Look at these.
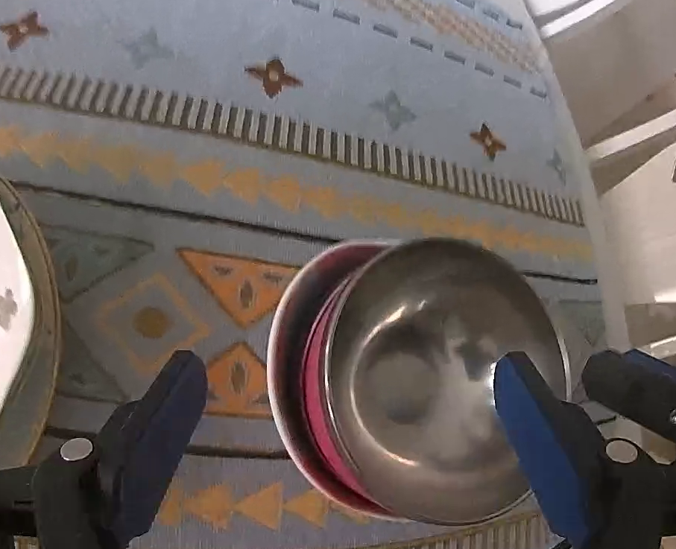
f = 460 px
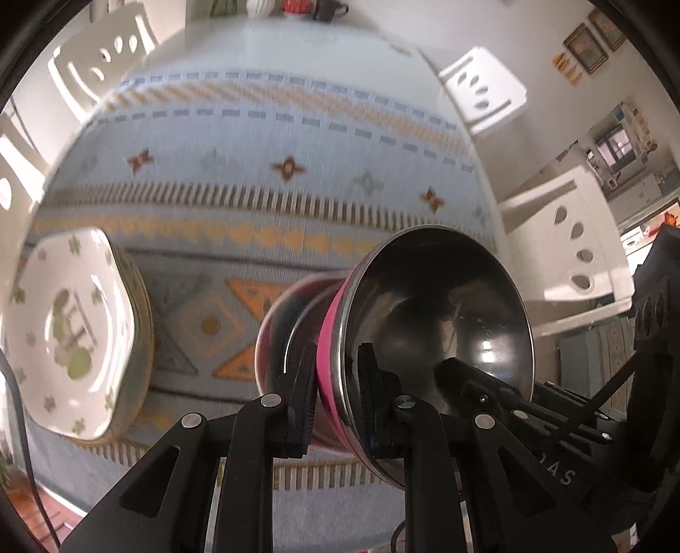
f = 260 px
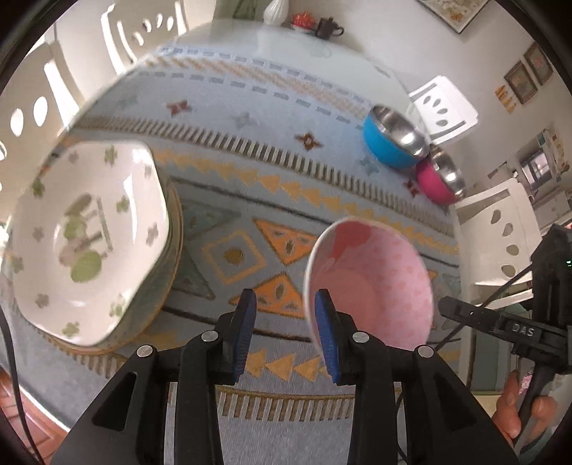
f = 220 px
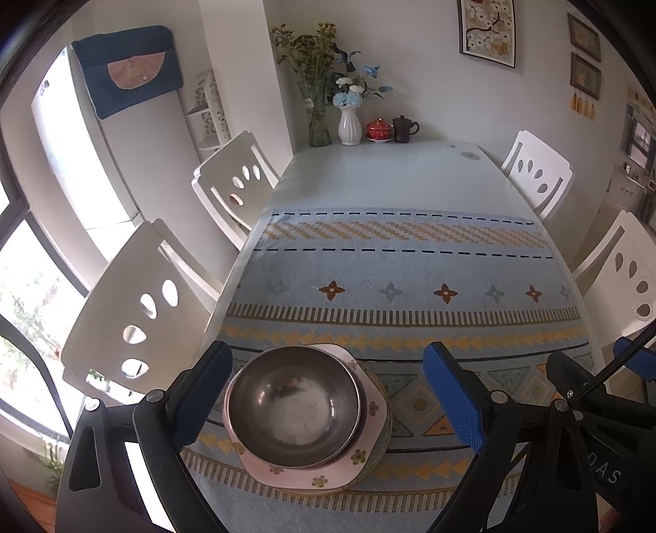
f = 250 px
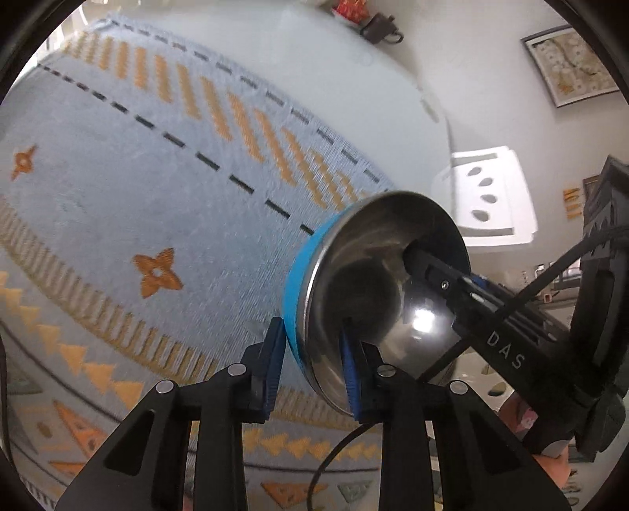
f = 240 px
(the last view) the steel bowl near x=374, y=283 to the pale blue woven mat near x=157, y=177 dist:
8 in
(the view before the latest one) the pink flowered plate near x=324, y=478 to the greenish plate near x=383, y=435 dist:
3 in
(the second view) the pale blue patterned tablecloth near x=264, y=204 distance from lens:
10 in
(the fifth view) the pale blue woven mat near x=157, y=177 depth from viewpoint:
6 in
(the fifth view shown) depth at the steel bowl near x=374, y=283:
7 in
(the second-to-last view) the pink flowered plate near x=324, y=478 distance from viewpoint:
8 in
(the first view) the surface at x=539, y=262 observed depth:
14 in
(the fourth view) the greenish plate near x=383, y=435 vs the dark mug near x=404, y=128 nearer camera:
the greenish plate
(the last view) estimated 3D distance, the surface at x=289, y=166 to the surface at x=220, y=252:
4 in
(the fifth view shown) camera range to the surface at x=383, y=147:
13 in
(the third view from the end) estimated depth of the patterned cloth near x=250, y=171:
10 in
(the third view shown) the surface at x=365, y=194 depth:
11 in
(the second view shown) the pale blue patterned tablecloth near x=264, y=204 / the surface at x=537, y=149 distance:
63 in
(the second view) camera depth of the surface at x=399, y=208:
12 in
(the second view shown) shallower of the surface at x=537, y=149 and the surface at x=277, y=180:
the surface at x=277, y=180
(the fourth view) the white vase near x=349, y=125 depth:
33 in
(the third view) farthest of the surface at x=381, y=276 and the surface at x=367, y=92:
the surface at x=367, y=92
